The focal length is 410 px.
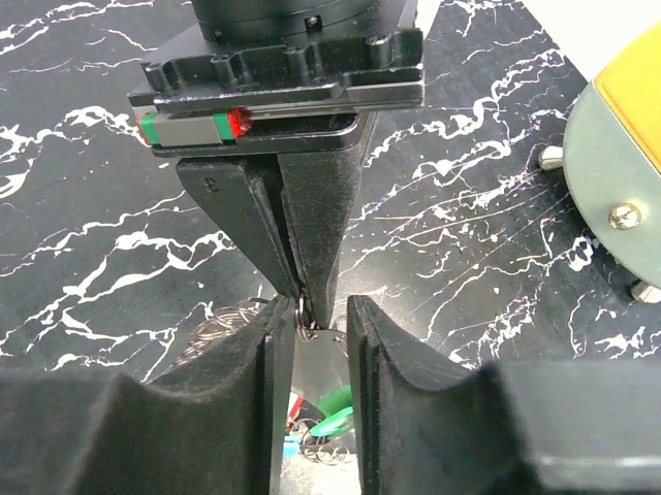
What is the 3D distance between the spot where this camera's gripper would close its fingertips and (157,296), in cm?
16.9

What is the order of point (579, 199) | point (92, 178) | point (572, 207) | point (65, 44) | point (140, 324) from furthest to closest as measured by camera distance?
point (572, 207)
point (579, 199)
point (65, 44)
point (92, 178)
point (140, 324)

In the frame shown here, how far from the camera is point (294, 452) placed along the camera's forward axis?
0.867 feet

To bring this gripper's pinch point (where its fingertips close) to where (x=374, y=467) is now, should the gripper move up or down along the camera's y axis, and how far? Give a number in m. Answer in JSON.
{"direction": "down", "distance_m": 0.033}

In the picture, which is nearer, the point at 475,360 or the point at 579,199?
the point at 475,360

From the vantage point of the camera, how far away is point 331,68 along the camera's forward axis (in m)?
0.100

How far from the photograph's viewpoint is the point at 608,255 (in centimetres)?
39.5

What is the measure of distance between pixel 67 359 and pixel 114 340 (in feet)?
0.091

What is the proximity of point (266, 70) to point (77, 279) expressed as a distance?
230 millimetres

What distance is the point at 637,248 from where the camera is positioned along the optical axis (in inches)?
13.58

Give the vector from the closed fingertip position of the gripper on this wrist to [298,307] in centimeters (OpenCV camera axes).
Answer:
(-0.4, 0.5, 0.4)

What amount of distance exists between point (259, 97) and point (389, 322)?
0.067m

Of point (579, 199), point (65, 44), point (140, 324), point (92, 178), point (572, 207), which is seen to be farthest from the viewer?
point (572, 207)

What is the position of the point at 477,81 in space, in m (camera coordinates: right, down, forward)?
(0.153, -0.178, 0.423)

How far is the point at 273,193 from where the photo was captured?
0.121 metres

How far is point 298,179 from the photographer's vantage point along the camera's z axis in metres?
0.111

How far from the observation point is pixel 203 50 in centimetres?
11.0

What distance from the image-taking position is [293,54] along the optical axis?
96mm

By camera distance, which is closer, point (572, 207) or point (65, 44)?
point (65, 44)

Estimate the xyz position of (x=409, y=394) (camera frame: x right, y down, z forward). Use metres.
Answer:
(0.011, 0.020, 0.057)

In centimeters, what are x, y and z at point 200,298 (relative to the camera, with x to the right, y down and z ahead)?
(-9.1, 3.3, 28.3)

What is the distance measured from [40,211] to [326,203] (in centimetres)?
25.3

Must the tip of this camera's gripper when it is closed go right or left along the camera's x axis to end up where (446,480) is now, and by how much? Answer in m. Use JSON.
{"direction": "right", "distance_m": 0.023}

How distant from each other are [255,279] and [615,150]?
0.997ft

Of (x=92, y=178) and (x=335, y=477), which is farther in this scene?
(x=92, y=178)

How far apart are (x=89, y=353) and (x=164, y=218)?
4.02 inches

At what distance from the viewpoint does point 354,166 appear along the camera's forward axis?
0.354ft
